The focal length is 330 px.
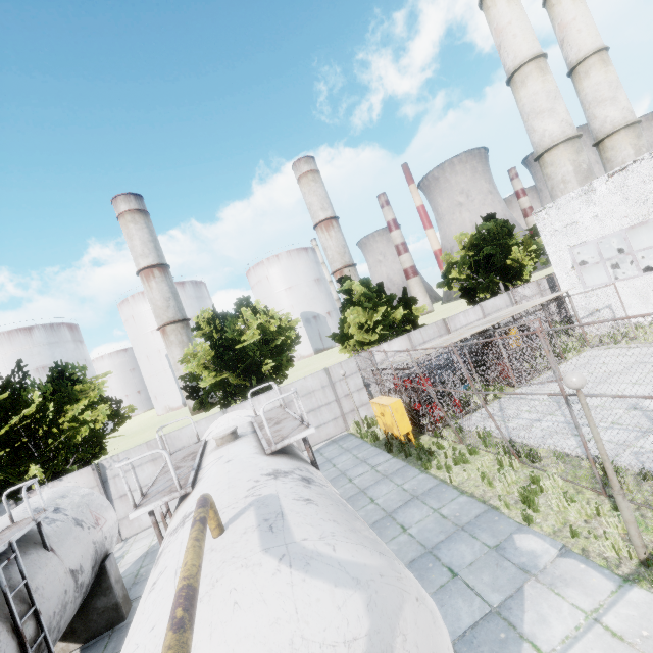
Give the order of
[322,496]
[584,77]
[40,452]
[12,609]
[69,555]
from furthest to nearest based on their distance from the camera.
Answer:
1. [584,77]
2. [40,452]
3. [69,555]
4. [12,609]
5. [322,496]

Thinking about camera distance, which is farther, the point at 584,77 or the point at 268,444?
the point at 584,77

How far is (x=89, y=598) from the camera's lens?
29.6 ft

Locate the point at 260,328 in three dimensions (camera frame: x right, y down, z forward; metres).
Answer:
(-4.30, 0.10, 21.34)

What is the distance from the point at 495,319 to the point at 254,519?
53.5 ft

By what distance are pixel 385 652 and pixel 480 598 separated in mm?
5029

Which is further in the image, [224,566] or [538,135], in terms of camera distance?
[538,135]

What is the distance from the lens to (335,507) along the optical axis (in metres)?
3.90

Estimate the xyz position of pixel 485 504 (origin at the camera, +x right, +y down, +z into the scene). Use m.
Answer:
(4.10, 4.61, 8.45)

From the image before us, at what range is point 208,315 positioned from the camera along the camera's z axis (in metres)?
22.3

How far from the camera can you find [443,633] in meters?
2.99

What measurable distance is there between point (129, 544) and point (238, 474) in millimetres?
13949

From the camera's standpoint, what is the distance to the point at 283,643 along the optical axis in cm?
229

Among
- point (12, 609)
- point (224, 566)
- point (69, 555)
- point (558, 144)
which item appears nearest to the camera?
point (224, 566)

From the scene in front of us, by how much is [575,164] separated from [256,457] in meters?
28.3

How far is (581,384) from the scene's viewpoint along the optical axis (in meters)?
5.48

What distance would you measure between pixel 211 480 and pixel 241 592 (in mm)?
2940

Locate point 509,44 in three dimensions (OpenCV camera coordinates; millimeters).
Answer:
(13112, -20197, 23375)

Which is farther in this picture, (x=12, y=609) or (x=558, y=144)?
(x=558, y=144)

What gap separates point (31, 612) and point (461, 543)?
873 cm

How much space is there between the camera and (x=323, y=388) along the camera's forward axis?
1831cm

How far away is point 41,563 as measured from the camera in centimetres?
705

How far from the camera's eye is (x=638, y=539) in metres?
5.52
